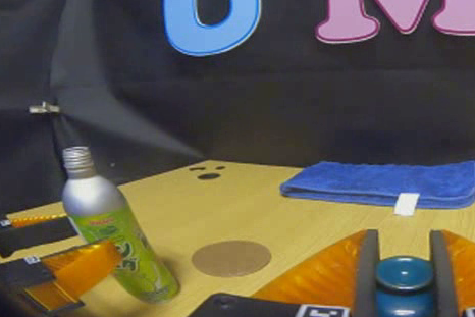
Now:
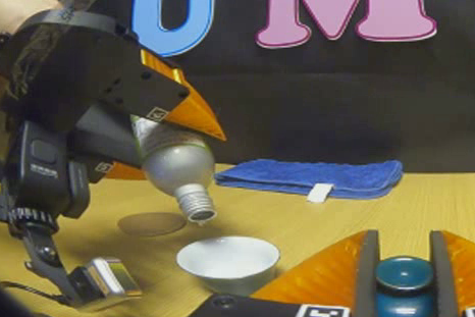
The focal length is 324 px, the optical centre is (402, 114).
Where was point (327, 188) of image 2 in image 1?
[414, 198]
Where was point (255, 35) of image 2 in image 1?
[314, 29]
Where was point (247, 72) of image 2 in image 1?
[306, 71]
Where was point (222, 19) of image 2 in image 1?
[272, 12]
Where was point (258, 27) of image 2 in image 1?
[317, 19]
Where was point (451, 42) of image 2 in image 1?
out of view
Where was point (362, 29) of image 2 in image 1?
[439, 21]
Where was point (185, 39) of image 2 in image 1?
[229, 35]
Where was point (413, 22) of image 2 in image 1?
out of view
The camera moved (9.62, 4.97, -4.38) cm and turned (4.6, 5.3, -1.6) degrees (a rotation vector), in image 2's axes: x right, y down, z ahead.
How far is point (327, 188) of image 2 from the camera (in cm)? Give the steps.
In image 1: (414, 198)
Lens distortion: too large to triangulate
Estimated depth: about 53.9 cm
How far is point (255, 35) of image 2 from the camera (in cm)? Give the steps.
In image 1: (314, 29)
Lens distortion: too large to triangulate
Estimated depth: about 63.3 cm
